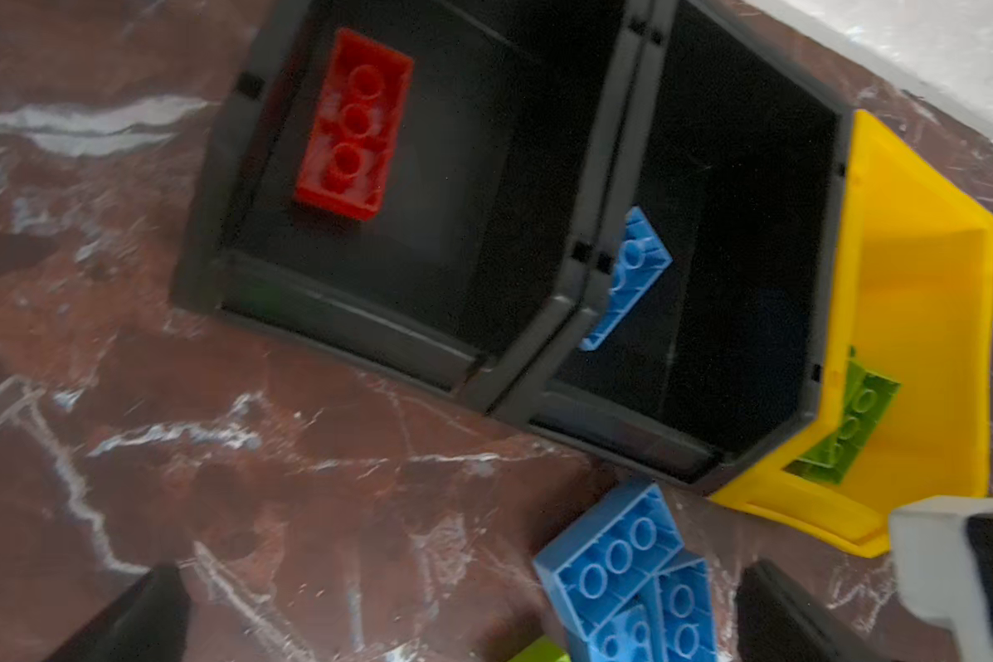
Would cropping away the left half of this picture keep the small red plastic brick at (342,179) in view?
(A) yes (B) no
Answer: B
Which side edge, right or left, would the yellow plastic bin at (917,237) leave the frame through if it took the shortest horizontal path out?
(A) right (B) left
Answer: A
